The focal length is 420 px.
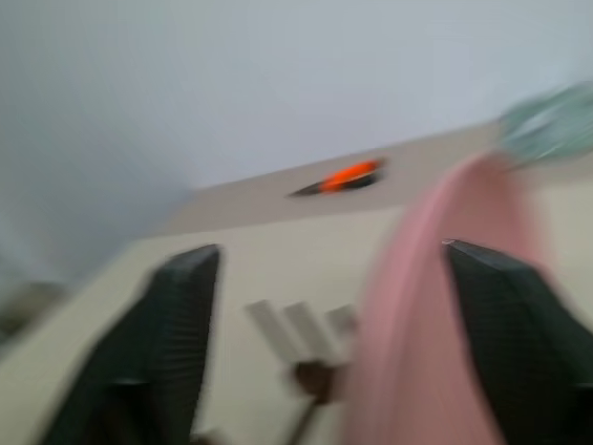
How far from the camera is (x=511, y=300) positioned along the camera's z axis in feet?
0.239

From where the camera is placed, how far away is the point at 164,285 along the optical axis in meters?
0.074

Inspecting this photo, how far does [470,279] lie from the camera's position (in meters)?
0.089

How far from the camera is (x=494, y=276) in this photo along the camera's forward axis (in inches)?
3.11

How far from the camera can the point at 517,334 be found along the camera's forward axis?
0.071 metres

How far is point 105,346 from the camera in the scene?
6.5 centimetres

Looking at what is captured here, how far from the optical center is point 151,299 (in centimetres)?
7.2

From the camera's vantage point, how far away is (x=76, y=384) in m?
0.061

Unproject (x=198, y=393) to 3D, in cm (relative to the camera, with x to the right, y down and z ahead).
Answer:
(-1.9, 3.3, 7.8)

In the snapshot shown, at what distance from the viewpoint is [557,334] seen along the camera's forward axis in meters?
0.064
